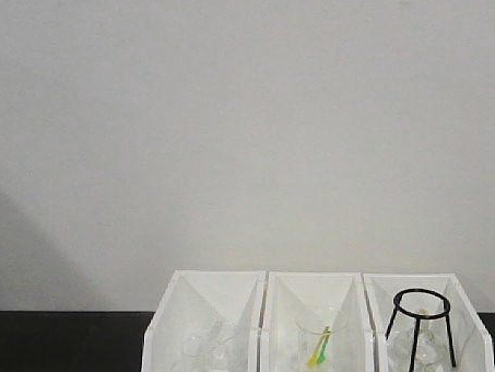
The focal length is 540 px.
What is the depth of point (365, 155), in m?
0.88
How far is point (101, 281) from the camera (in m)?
0.99
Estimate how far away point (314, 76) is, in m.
0.83
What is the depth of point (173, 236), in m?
0.94
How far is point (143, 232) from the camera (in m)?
0.94
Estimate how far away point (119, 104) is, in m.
0.85
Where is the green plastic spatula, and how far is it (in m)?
(322, 356), 0.837 m
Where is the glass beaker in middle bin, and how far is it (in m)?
(319, 355), 0.819 m
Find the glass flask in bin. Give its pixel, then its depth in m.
(426, 364), 0.831 m
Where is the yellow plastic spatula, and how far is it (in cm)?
(313, 360), 83.3 cm
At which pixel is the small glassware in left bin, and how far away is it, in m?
(208, 356), 0.828 m
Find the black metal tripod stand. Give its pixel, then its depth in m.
(397, 309), 0.902 m
